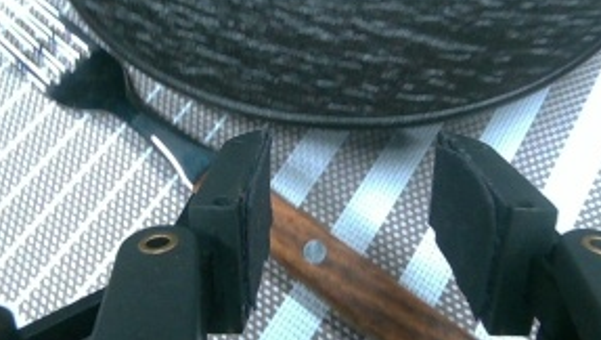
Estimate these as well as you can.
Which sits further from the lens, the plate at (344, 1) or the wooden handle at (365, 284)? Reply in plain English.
Checking the wooden handle at (365, 284) against the plate at (344, 1), the farther from the camera turns out to be the plate.
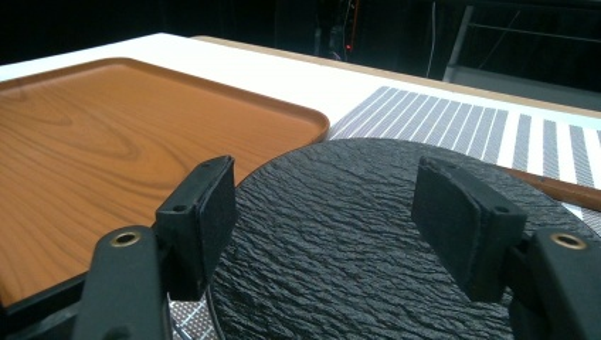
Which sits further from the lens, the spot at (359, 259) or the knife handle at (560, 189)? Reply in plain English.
Checking the knife handle at (560, 189) against the spot at (359, 259), the farther from the camera turns out to be the knife handle at (560, 189).
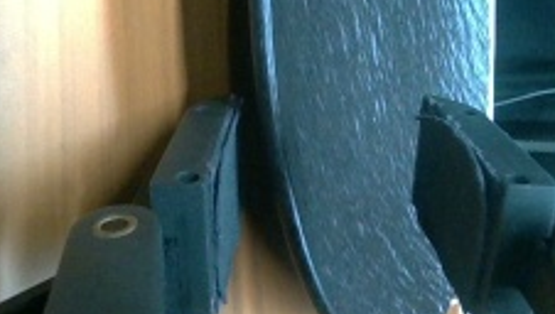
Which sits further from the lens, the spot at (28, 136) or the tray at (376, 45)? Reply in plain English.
Checking the tray at (376, 45) against the spot at (28, 136), the farther from the camera turns out to be the tray at (376, 45).
